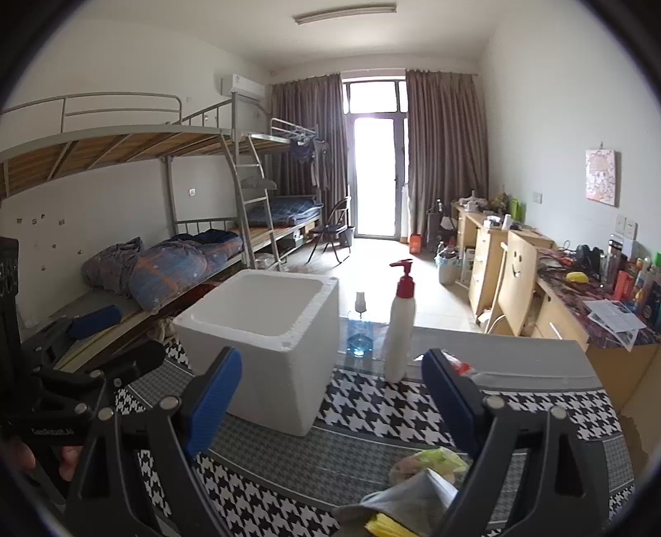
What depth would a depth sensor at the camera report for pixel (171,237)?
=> 227 centimeters
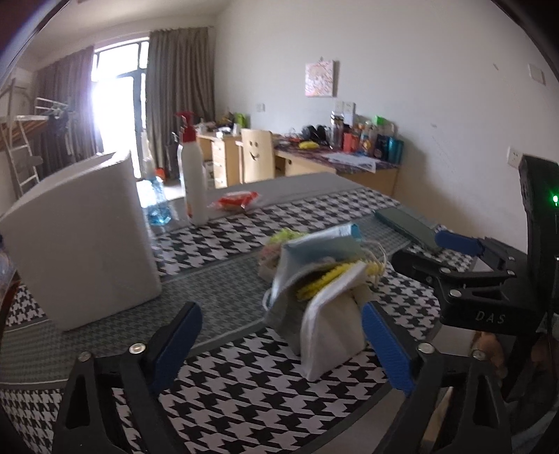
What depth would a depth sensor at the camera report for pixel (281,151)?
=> 100 centimeters
